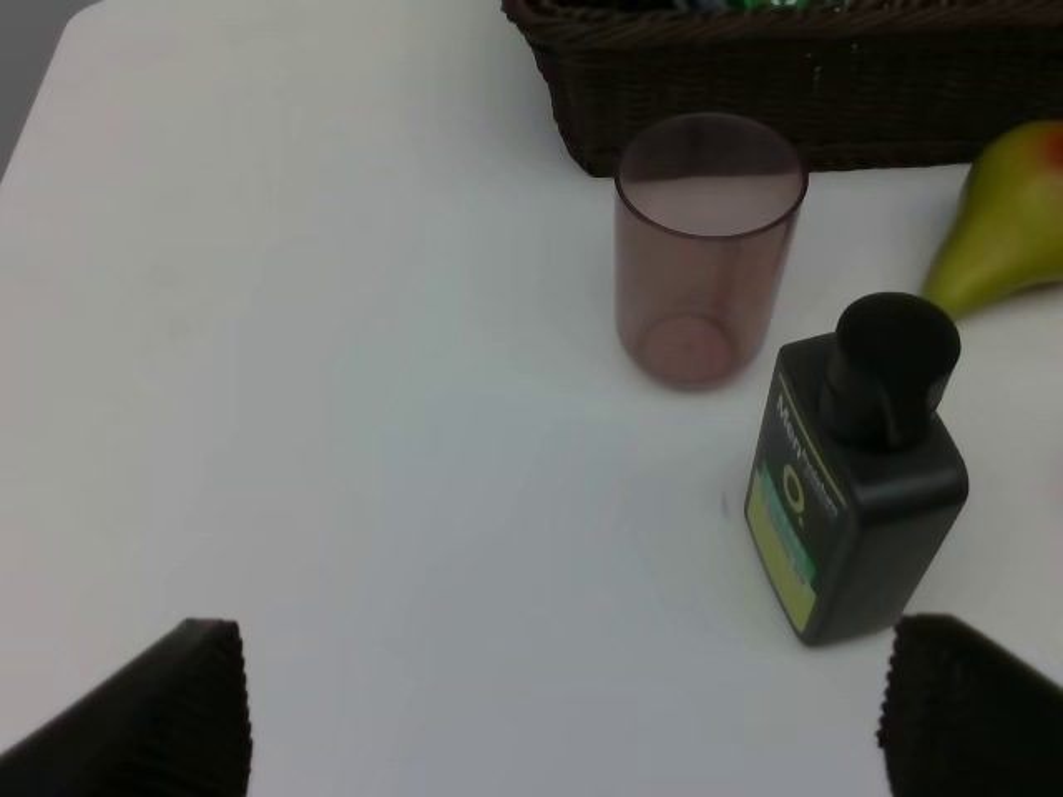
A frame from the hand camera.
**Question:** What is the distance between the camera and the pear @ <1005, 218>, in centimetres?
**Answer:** Roughly 39.9 centimetres.

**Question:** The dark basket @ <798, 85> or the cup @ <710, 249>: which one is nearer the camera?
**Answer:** Pretty sure it's the cup.

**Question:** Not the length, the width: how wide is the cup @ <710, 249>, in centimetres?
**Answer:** Best guess: 6.2 centimetres.

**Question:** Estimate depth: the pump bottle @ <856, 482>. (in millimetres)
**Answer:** Around 269 millimetres.

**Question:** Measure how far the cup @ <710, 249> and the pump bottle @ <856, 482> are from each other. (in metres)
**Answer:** Estimated: 0.103 metres.

